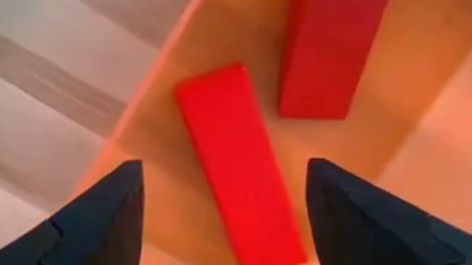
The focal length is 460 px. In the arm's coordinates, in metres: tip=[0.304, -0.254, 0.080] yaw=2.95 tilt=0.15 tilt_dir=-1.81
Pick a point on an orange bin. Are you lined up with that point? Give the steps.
Orange bin: at (461, 128)
Going straight down, the gripper lands at: (213, 112)
Offset right in the picture ≈ 0.110 m
Offset up in the picture ≈ -0.011 m
Picture right, in the arm's axes = (cos(yaw), sin(yaw)) = (cos(2.95), sin(2.95)) = (-0.982, 0.190)
Picture up, in the arm's axes = (-sin(yaw), cos(yaw)) = (-0.190, -0.982)
Move = offset right × picture right + offset up × picture up = 0.110 × (-0.982, 0.190) + (-0.011) × (-0.190, -0.982) = (-0.106, 0.032) m
New position = tip + move = (0.304, -0.254) + (-0.106, 0.032) = (0.198, -0.222) m
Distance to move = √((-0.106)² + 0.032²) = 0.111 m
Lined up (within 0.02 m)? 0.111 ≥ 0.02, so no
